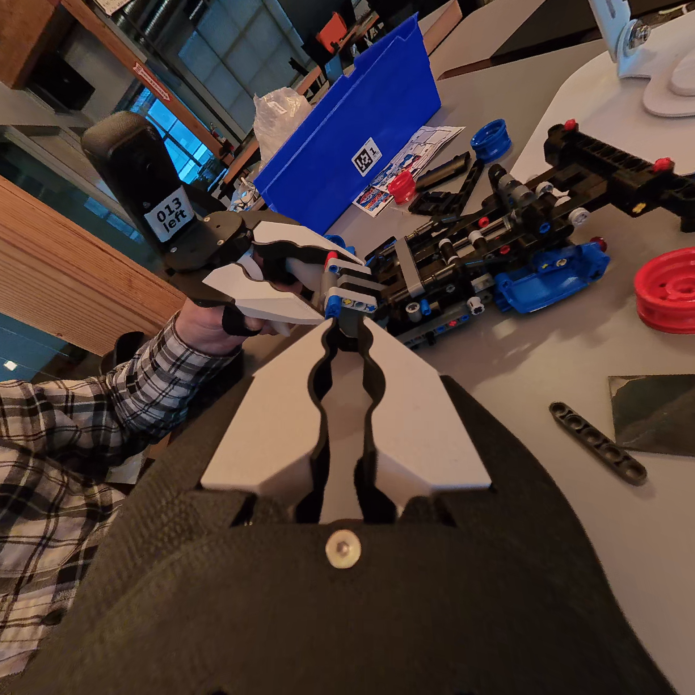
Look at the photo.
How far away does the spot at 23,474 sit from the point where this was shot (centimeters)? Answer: approximately 26.8 cm
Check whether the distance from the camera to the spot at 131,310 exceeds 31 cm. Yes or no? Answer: yes
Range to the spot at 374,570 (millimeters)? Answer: approximately 47 mm
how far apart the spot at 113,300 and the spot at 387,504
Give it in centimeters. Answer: approximately 70.9 cm
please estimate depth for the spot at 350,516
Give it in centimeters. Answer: approximately 18.1 cm
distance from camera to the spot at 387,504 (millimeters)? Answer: approximately 169 mm
